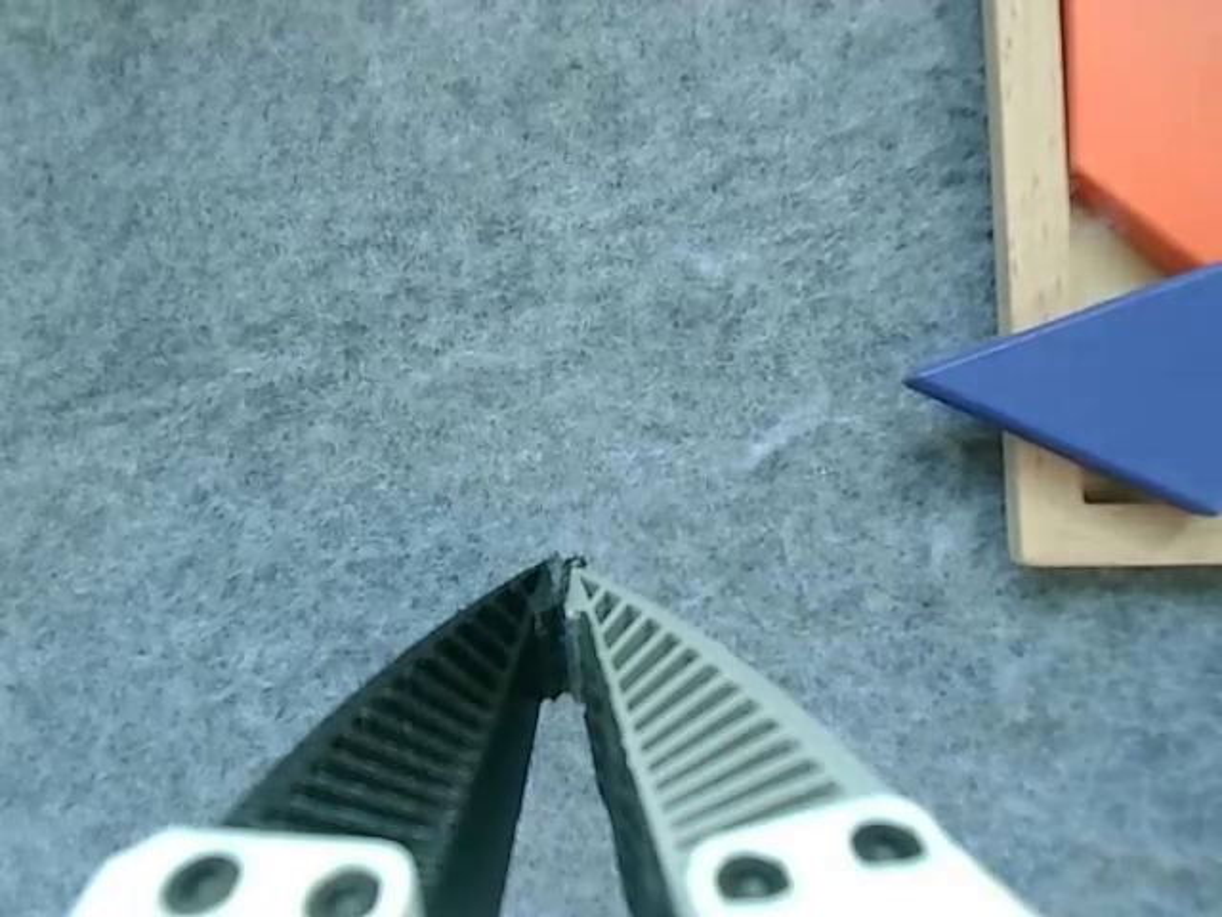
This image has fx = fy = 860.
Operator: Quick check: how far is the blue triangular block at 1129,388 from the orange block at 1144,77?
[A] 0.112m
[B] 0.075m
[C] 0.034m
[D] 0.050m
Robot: [D]
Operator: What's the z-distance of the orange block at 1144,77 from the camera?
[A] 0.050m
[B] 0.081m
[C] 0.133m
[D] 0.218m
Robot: [C]
